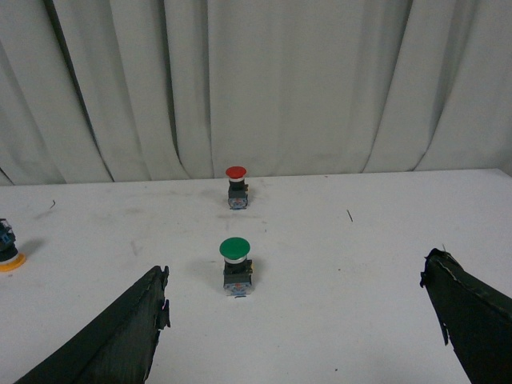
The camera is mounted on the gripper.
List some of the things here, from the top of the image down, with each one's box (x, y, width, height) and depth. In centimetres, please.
1. gray curtain: [0, 0, 512, 185]; 58.1 cm
2. red push button: [226, 166, 20, 13]; 57.7 cm
3. green push button: [219, 238, 31, 22]; 39.5 cm

